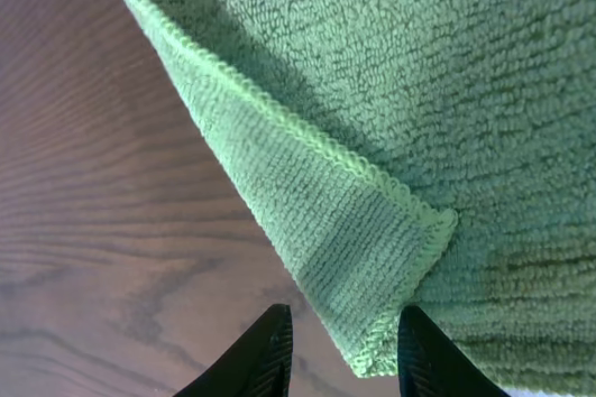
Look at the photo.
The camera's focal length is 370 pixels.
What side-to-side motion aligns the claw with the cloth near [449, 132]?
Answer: Right: 0.025 m
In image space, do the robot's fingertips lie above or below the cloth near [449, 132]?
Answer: Below
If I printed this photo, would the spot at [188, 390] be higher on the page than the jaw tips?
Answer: No
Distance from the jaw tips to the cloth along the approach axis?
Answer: 0.009 m
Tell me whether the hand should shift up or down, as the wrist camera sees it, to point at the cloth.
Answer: Up
